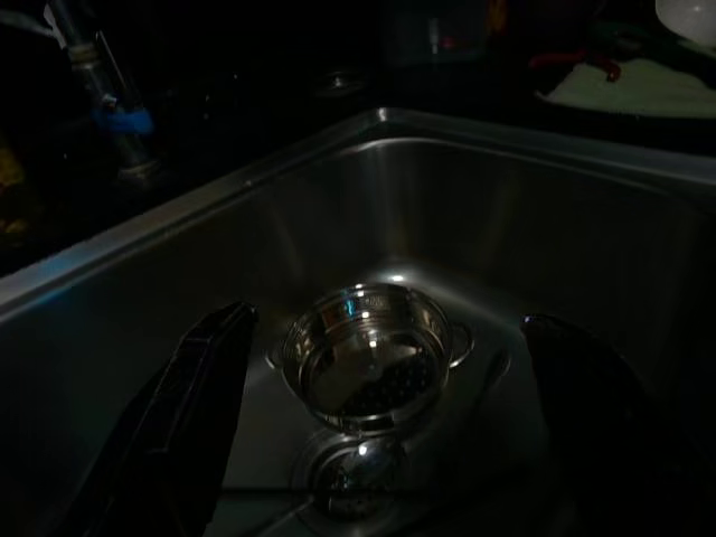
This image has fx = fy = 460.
Q: Can you tell how far the spot at column 495, row 173 is from the camera? [cm] A rough figure will do. Reply in plain English.
A: Maybe 43 cm.
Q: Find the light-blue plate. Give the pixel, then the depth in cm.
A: I'd need a view that shows the light-blue plate, and this one doesn't.
